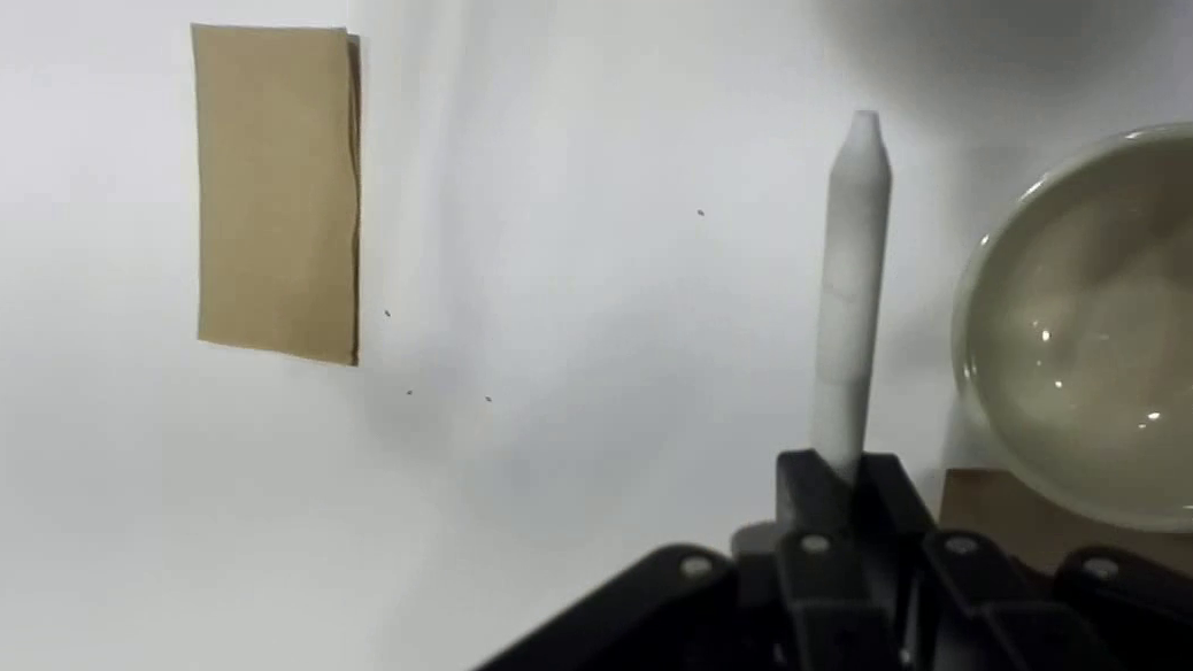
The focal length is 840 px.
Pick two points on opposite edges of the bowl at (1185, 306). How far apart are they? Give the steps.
Real size ≈ 13.3 cm
Edge pixels: (1182, 124), (1182, 531)
Size in the image = 531 − 124 = 407 px
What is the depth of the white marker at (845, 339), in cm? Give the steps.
Real size ≈ 6.6 cm
Edge pixels: (834, 469), (866, 111)
Size in the image = √((866 − 834)² + (469 − 111)²) = 359 px
Distance from the camera = focal length × real size / size in the image = 840 × 6.6 / 359 = 15.4 cm
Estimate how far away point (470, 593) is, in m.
0.44
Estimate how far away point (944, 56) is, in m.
0.33
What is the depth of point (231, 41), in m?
0.41
